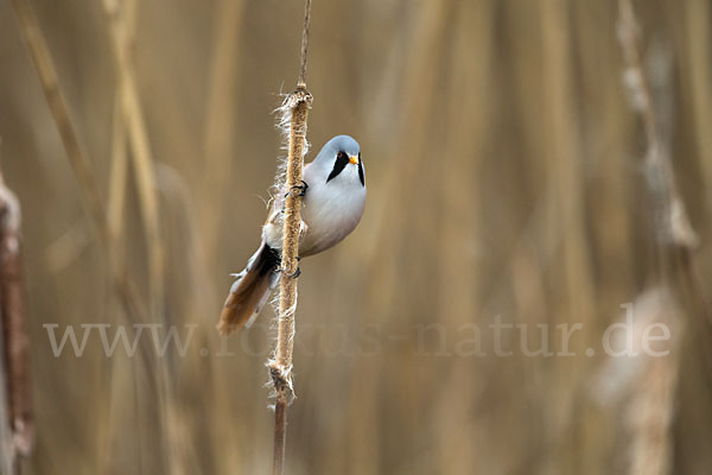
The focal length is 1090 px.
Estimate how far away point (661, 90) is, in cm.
87.7
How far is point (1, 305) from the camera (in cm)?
62.2
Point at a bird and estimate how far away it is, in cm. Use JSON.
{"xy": [317, 226], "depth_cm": 62.3}
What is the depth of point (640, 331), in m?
0.877
